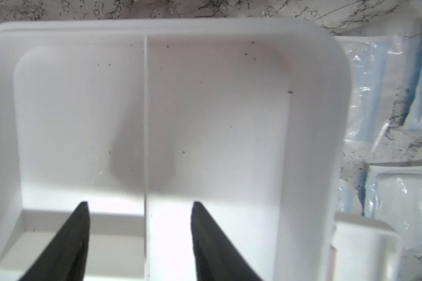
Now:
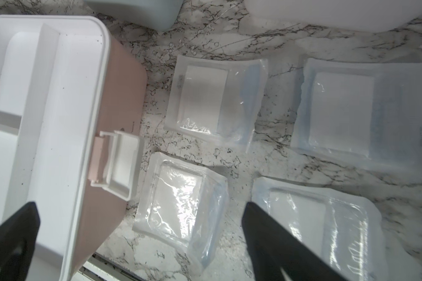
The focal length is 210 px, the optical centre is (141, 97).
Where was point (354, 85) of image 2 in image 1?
out of view
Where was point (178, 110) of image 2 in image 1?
hidden
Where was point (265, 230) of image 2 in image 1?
on the gripper
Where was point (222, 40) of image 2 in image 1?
[321, 7]
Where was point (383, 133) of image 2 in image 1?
out of view
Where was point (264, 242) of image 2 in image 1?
on the gripper
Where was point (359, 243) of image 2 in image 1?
out of view
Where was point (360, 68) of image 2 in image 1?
out of view
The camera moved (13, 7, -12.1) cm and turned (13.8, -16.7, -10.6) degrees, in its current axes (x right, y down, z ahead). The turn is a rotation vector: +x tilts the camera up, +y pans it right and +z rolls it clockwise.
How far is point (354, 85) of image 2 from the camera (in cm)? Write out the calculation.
In image 1: out of view, so can't triangulate
Depth by eye: about 22.1 cm
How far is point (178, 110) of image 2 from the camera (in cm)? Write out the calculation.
In image 1: hidden, so can't triangulate
Depth by eye: about 27.9 cm
